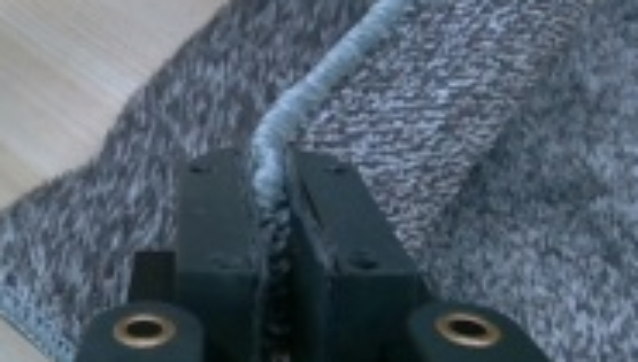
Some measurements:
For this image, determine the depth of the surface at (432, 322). 76 mm.
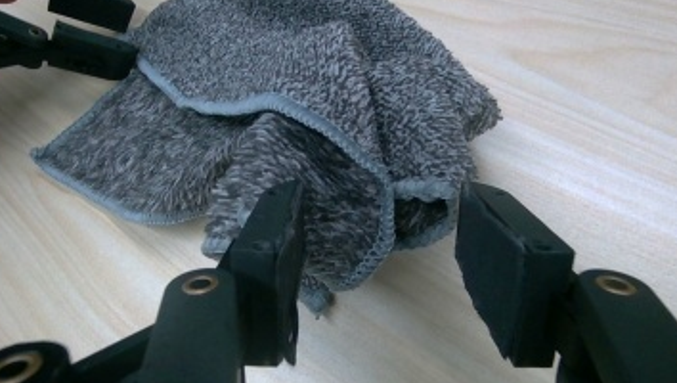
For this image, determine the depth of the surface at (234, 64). 199 mm.
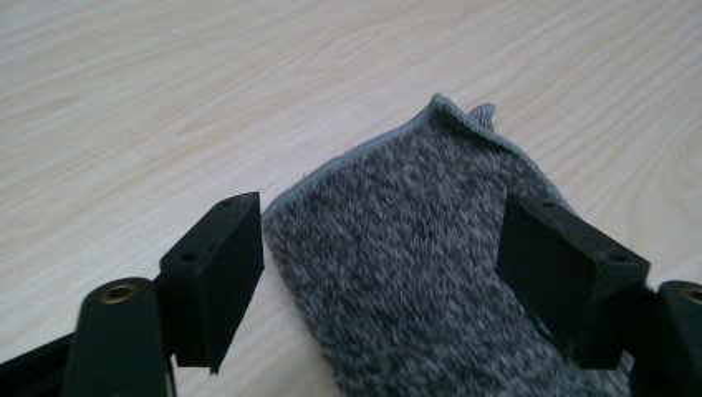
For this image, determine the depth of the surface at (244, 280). 87 mm.
